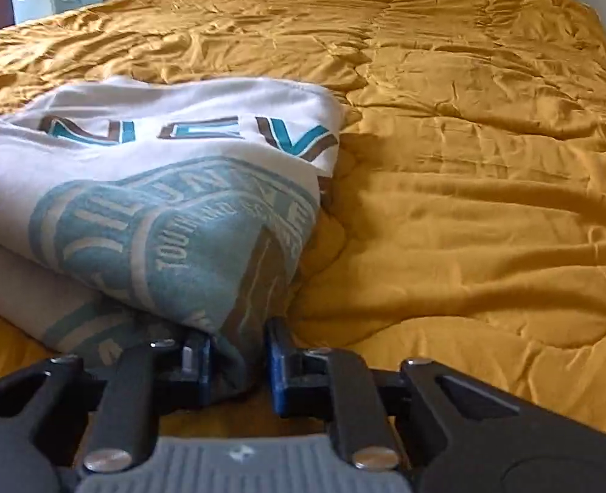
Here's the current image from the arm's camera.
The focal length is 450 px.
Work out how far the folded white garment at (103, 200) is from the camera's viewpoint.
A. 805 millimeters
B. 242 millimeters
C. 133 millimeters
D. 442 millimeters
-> C
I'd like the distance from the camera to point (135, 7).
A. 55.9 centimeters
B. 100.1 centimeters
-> B
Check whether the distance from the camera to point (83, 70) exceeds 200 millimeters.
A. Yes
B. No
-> A
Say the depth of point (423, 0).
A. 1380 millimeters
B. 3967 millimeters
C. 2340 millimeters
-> A
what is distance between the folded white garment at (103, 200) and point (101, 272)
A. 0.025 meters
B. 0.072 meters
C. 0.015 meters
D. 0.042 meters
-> A
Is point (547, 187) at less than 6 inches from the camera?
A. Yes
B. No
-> B
